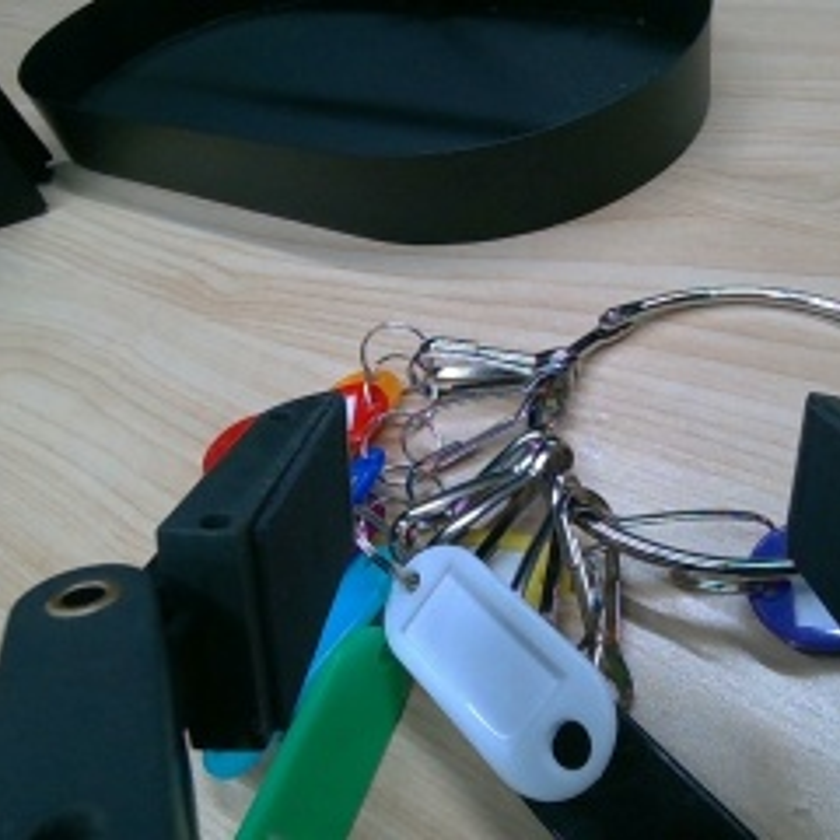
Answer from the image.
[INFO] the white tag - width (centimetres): 2.0
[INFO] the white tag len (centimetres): 4.3
